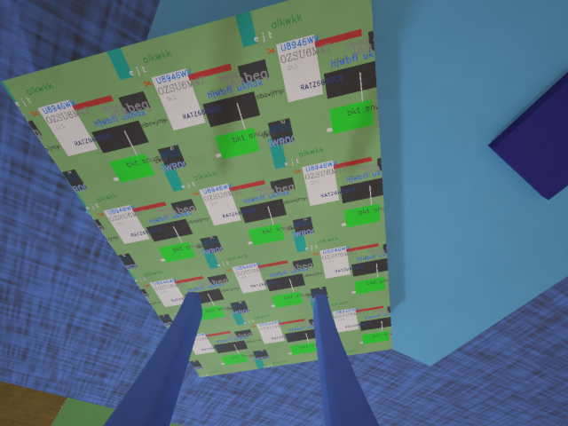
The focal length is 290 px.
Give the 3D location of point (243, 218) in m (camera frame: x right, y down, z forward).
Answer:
(-0.022, 0.003, 0.158)

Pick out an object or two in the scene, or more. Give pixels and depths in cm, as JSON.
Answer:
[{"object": "tile", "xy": [540, 142], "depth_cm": 15.5}, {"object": "book", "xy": [235, 175], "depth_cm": 14.5}]

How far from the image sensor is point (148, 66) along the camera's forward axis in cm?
11.9

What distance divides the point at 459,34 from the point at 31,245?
10.74 inches

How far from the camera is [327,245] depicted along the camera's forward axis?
16.8 cm

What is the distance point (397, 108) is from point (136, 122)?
0.414 feet

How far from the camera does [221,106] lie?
5.04 inches

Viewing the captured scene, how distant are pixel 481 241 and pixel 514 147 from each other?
6.7 cm

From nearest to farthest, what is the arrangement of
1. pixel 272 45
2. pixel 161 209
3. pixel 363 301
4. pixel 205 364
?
pixel 272 45 → pixel 161 209 → pixel 363 301 → pixel 205 364

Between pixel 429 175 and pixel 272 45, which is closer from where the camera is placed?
pixel 272 45

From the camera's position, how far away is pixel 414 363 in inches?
10.52

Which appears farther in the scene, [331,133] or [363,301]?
[363,301]

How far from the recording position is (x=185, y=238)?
0.164m

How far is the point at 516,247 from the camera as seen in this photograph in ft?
0.649

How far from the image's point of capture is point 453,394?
29.6cm

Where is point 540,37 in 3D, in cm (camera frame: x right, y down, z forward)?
(11.8, -8.1, 13.5)

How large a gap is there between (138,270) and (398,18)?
0.621 ft

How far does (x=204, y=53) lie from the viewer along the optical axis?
117 millimetres
